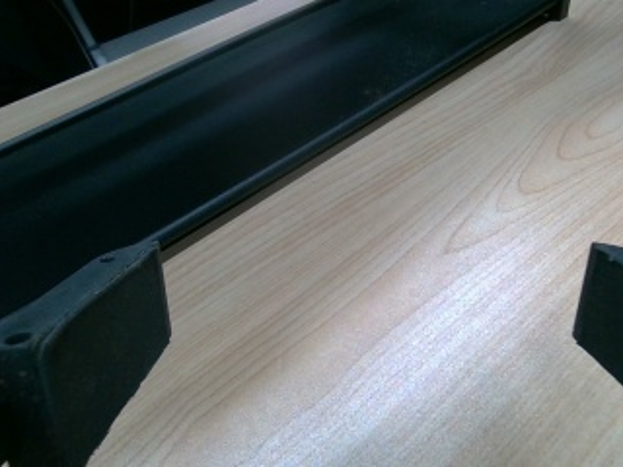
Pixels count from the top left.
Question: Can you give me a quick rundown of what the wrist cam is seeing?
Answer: The camera is looking down at a light wood-grain surface with a long dark strip or channel running diagonally across the upper left. Dark gripper fingers poke in at the lower left and right edges. There's a glare patch on the wood, and nothing is held between the fingers.

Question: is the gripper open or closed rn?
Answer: It's open, with a wide gap between the two fingers.

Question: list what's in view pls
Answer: Two dark gripper fingers, a light wood-grain surface, a long black strip or channel, and a bit of a grey bar in the dark top-left corner.

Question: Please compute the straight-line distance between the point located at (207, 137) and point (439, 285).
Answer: About 22.3 centimetres apart.

